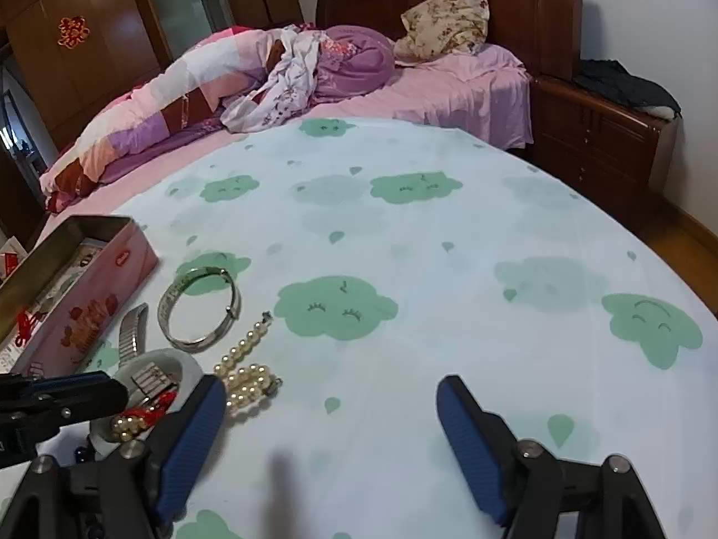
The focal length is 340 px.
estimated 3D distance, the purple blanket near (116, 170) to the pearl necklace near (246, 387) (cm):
119.5
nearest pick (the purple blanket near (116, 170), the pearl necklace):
pearl necklace
